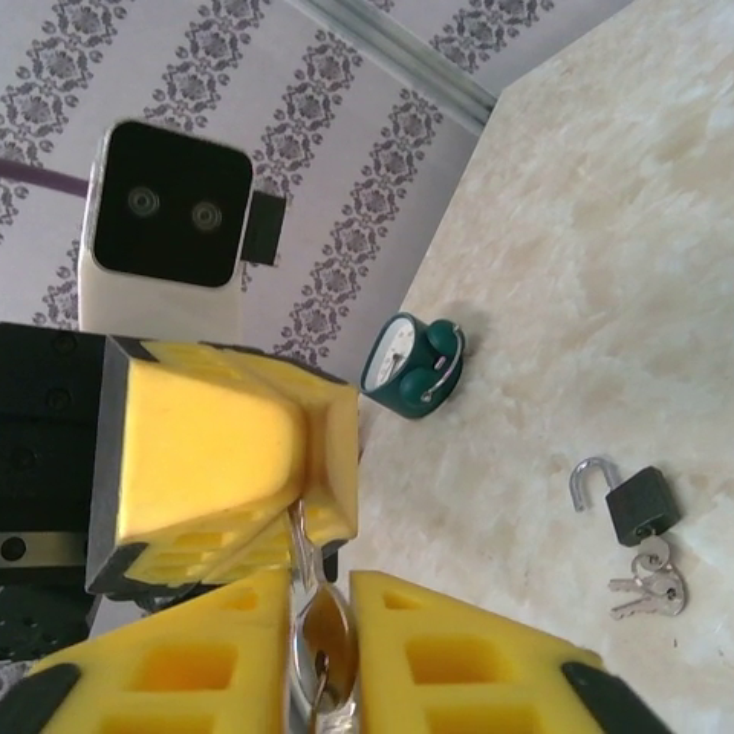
**Question:** If you pan a magnifier downward starting at the photo's top edge, which of the dark padlock or the clock does it pass over first?
**Answer:** the clock

**Question:** If a zoomed-in crop is centered on the dark padlock and I want it on the clock instead, which way do I slide the crop, left or right?
**Answer:** left

**Question:** Relative to the dark padlock, is a leftward gripper move in the camera view a move away from or toward it?
**Answer:** away from

**Question:** Suppose a bug flipped the camera feed horizontally. Would the clock then show up to the right or left of the small silver key seen at (655, 583)?
**Answer:** right

**Question:** If the camera were focused on the dark padlock, would switching to the clock mean focusing nearer?
**Answer:** no

**Question:** When adding a border on one side to centre the small silver key seen at (655, 583), which side is left without a border, left or right?
**Answer:** left

